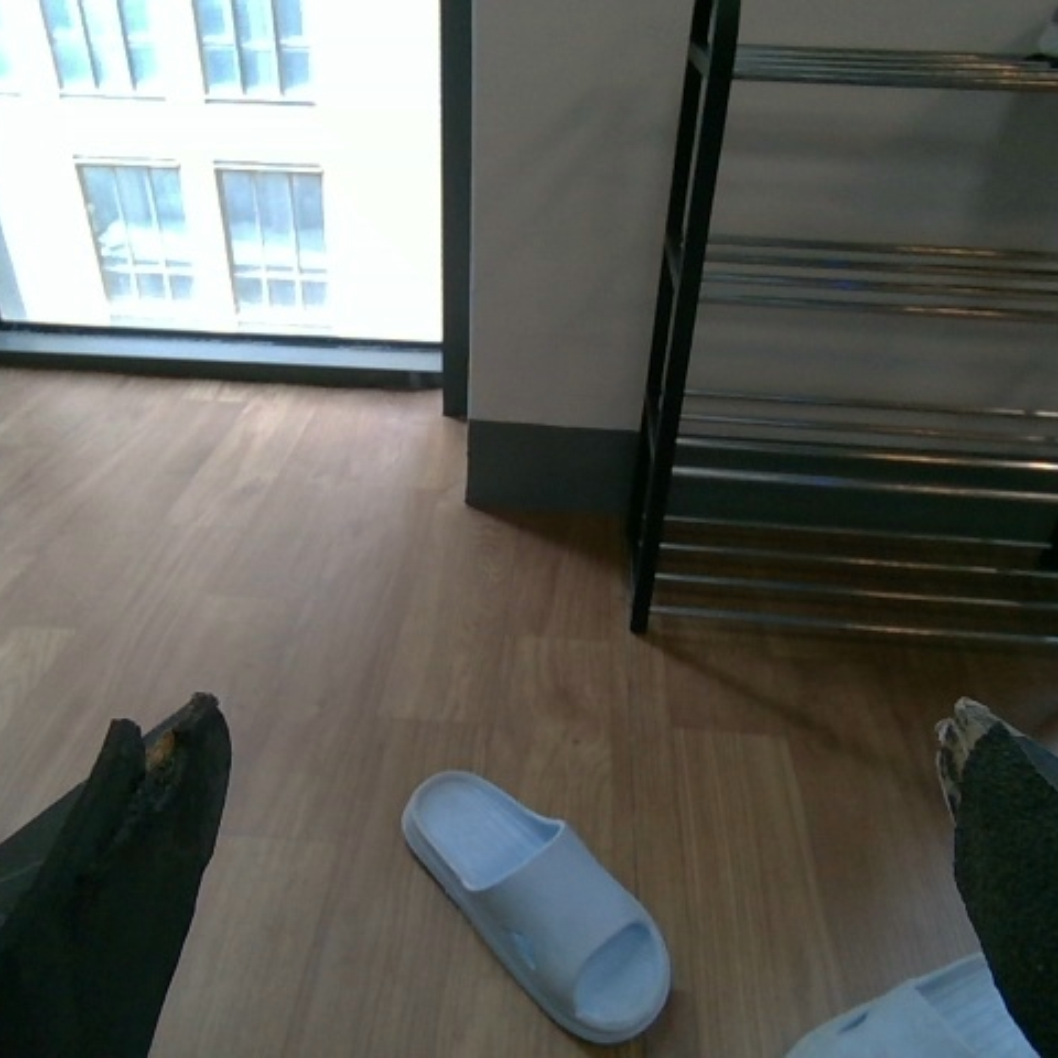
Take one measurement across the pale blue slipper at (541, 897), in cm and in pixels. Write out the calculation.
True size: about 9.0 cm
Opposite edges: (490, 945), (589, 854)
Apparent size = sqrt((589 - 490)^2 + (945 - 854)^2) = 134 px
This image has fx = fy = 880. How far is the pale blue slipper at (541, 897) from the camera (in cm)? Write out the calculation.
Distance = focal length * true size / apparent size = 880 * 9.0 / 134 = 59.1 cm
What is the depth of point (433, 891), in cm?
64.8
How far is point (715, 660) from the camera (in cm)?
85.7
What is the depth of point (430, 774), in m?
0.73
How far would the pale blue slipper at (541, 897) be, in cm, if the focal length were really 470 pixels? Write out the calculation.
Distance = focal length * true size / apparent size = 470 * 9.0 / 134 = 31.6 cm
